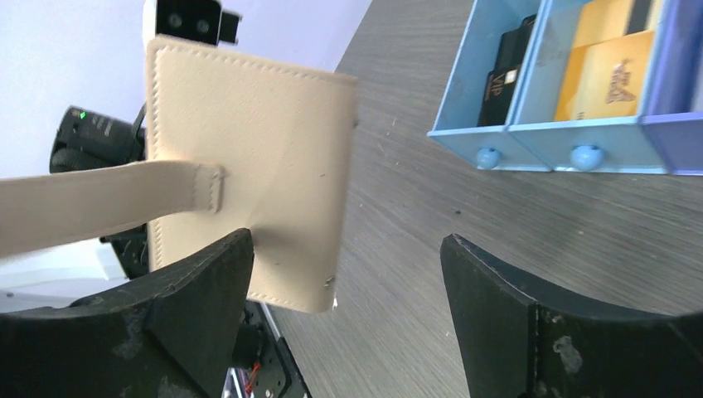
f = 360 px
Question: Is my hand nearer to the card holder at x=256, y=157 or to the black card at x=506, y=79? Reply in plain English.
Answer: Closer one's the card holder.

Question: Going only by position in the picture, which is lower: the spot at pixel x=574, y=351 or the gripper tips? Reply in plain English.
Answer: The spot at pixel x=574, y=351 is lower in the picture.

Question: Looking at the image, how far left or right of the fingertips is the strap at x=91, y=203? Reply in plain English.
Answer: Looks like 0.083m to the left.

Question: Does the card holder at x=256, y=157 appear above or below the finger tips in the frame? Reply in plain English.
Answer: In the frame, the card holder at x=256, y=157 is above the finger tips.

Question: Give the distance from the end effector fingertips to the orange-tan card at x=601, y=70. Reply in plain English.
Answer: Something like 0.242m.

